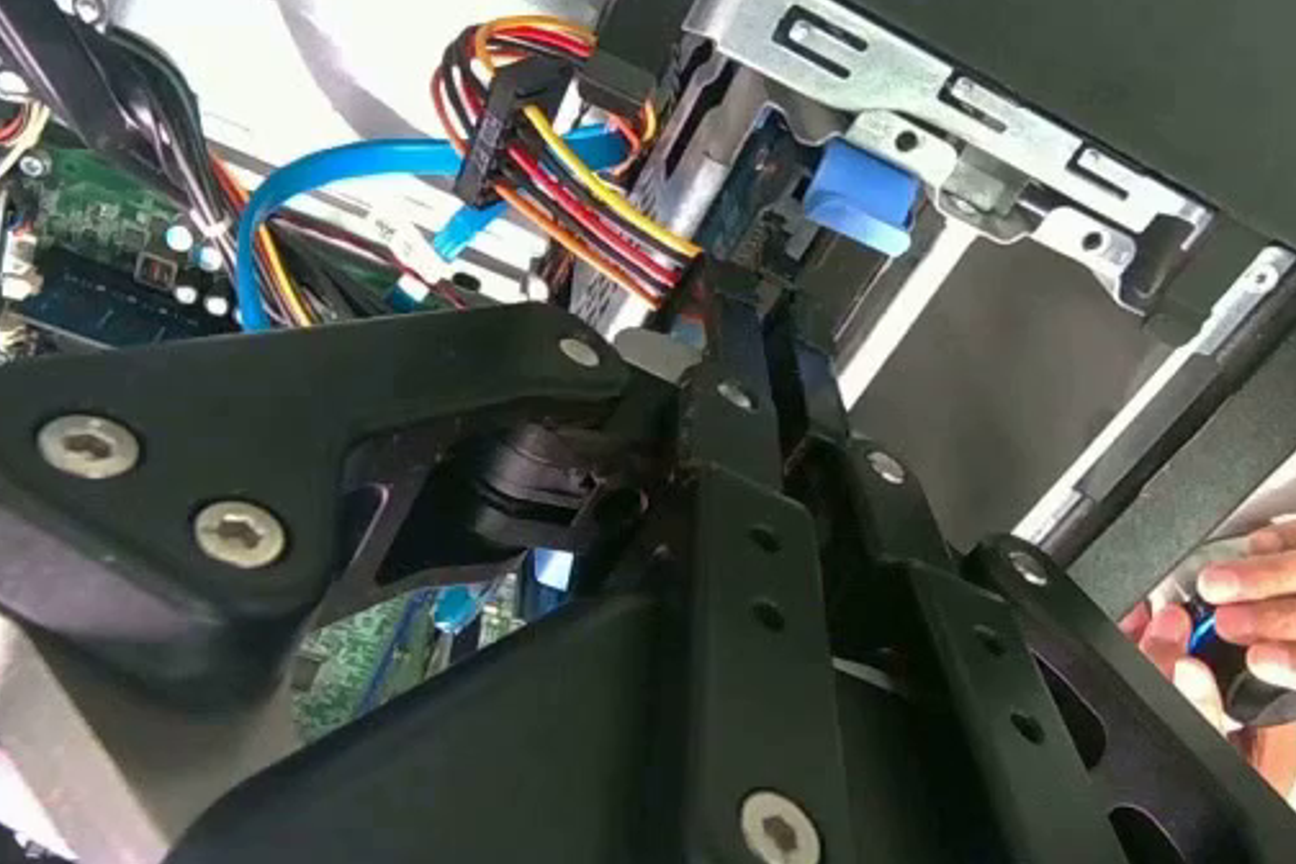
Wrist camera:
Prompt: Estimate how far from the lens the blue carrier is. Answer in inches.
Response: 6 in.

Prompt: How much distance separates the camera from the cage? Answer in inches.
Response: 5 in.

